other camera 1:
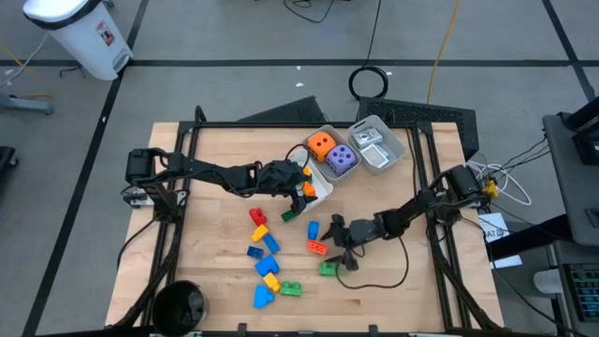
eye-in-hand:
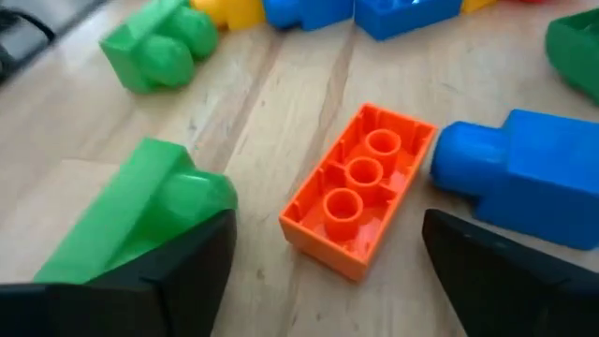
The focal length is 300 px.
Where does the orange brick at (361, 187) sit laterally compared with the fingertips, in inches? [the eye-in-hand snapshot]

0.4 inches to the right.

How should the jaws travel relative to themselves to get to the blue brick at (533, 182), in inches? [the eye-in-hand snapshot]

2.4 inches to the right / 0.7 inches up / 0.4 inches back.

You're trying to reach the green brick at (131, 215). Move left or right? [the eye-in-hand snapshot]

Left.

